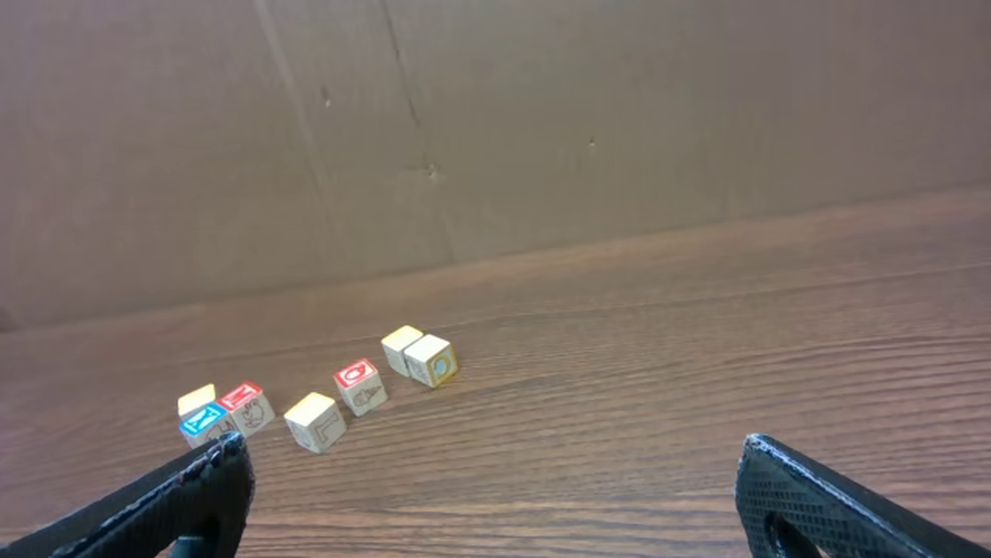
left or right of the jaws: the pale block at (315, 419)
Left

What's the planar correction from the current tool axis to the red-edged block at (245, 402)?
Left 207 mm and down 198 mm

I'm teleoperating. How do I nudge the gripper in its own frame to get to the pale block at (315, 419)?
Left 134 mm, down 183 mm and forward 226 mm

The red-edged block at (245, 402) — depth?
418 mm

